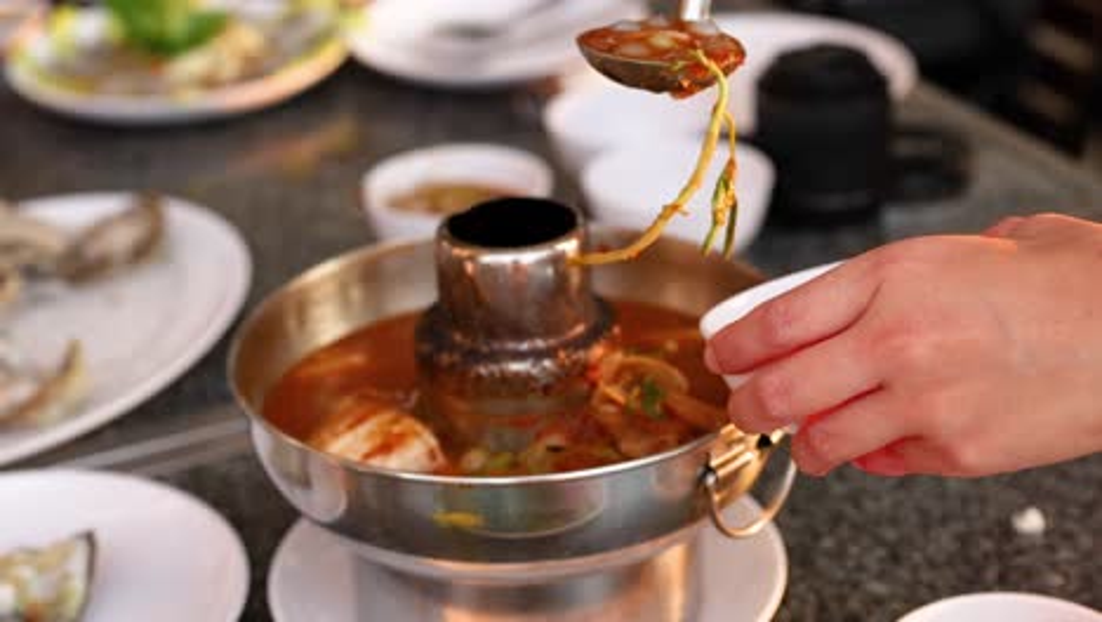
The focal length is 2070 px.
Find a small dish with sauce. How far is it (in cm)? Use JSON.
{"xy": [446, 184], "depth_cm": 126.7}
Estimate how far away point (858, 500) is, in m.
1.01
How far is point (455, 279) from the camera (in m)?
0.91
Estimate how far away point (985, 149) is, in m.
1.32
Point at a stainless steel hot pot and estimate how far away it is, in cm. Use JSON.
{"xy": [493, 505], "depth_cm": 83.2}
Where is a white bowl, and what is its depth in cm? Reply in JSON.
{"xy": [662, 180], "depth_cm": 121.8}
